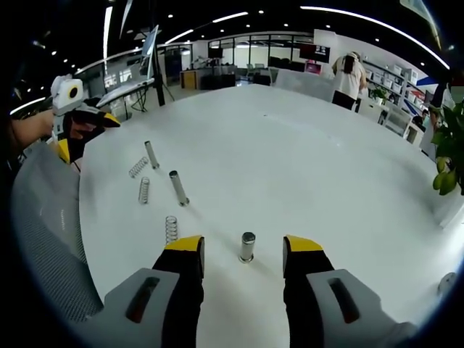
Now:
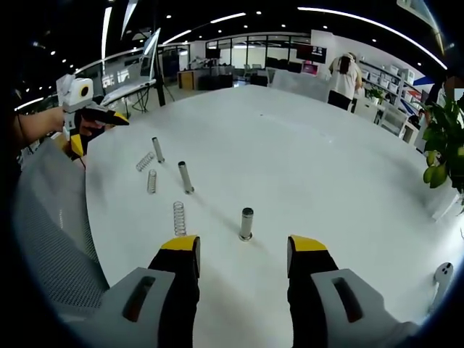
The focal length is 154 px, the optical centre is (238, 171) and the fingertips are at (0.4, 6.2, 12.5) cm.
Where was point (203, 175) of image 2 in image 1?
[199, 183]
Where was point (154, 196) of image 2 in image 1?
[146, 206]
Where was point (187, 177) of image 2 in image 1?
[180, 188]
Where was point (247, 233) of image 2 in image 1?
[248, 255]
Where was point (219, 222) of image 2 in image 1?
[216, 239]
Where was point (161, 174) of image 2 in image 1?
[154, 181]
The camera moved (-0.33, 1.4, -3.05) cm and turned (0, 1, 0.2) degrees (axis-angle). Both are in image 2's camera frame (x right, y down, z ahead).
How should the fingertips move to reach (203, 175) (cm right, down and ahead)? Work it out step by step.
In image 1: (199, 183)
Lens distortion: small
Corrected for the turn = (199, 183) rotated by (0, -1, -0.2) degrees = (196, 183)
Shift in y = 183 − 175 = 8 px, too small to triangulate
Estimated depth ≈ 27.5 cm
Right of the camera ≈ -6.4 cm
Down from the camera ≈ 0.6 cm
Offset = (right, down, depth) − fingertips = (-6.4, 0.6, 27.5) − (0.4, 6.2, 12.5) = (-6.8, -5.6, 15.0) cm
If I closed now, would that point be between the fingertips? no
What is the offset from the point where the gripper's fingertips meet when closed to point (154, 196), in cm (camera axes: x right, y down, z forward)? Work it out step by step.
In image 1: (146, 206)
Lens distortion: too large to triangulate
Estimated depth ≈ 23.3 cm
Right of the camera ≈ -14.4 cm
Down from the camera ≈ 4.2 cm
Offset = (right, down, depth) − fingertips = (-14.4, 4.2, 23.3) − (0.4, 6.2, 12.5) = (-14.8, -2.0, 10.8) cm
If I closed now, would that point be between the fingertips? no
